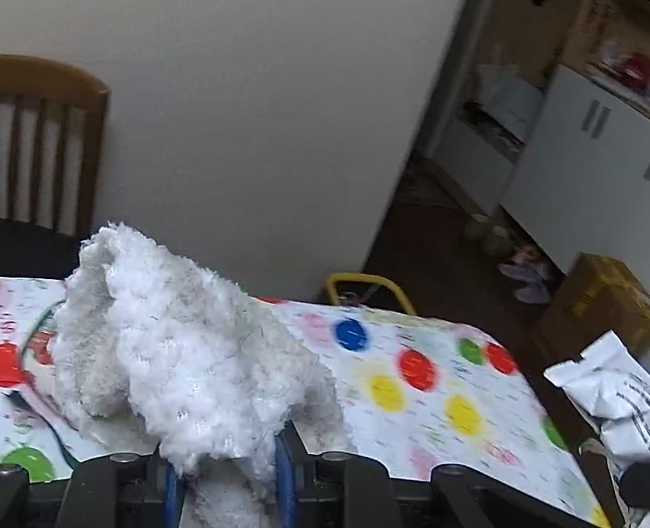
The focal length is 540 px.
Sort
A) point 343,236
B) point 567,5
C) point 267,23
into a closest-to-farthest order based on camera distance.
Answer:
point 267,23 → point 343,236 → point 567,5

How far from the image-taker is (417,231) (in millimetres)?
2519

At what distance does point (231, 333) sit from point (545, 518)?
0.08 metres

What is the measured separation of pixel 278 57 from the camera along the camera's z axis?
1.06 metres

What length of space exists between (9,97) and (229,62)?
0.45m

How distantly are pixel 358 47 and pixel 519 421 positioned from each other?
87.1 centimetres

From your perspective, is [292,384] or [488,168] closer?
[292,384]

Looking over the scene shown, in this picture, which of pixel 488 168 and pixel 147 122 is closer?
pixel 147 122

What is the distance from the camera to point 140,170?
1.11m

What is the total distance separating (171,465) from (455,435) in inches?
16.48

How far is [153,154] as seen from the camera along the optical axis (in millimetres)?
1098

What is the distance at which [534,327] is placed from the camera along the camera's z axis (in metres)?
2.07

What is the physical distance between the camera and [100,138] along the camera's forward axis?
92.1 cm

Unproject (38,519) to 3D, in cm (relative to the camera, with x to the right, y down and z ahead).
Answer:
(-5.0, 4.6, 7.9)

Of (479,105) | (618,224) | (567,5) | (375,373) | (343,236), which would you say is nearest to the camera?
(375,373)

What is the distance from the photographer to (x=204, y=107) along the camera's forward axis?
1.08 meters

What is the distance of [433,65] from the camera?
3.922ft

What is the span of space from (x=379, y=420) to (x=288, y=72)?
847mm

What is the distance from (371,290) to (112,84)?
2.865 ft

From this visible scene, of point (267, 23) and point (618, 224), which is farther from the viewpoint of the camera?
point (618, 224)

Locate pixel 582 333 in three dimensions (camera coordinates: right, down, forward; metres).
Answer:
(0.965, 0.233, 1.818)

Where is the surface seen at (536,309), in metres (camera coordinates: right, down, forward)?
(0.966, 0.188, 2.304)

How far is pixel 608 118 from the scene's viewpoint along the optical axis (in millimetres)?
2034
